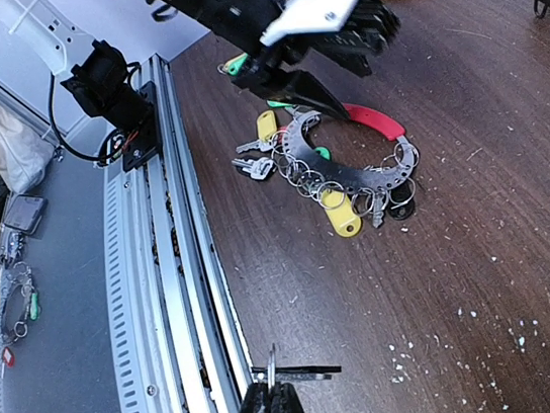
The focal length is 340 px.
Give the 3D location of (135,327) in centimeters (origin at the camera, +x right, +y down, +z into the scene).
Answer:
(-14.4, 12.5, 32.2)

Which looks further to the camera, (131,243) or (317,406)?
(131,243)

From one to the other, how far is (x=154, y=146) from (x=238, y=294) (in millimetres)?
257

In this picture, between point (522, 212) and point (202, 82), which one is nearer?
point (522, 212)

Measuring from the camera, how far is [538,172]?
21.4 cm

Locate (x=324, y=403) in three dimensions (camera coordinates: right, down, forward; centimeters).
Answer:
(3.6, 13.9, 21.5)

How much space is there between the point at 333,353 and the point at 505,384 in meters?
0.124

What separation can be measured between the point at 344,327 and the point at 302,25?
0.210 meters

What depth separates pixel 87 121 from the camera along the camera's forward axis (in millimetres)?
640

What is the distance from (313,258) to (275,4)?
201 mm

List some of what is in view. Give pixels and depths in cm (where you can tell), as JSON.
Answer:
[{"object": "split ring", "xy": [332, 199]}, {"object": "metal rail", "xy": [165, 277], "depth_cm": 33.8}]

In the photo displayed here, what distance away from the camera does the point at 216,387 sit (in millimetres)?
256

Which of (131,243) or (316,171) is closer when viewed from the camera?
(316,171)

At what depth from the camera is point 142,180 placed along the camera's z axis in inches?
17.14

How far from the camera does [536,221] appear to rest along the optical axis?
0.201 m

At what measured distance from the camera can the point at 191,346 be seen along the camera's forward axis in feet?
0.939

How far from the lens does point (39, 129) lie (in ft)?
2.027

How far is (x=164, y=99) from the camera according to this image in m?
0.500
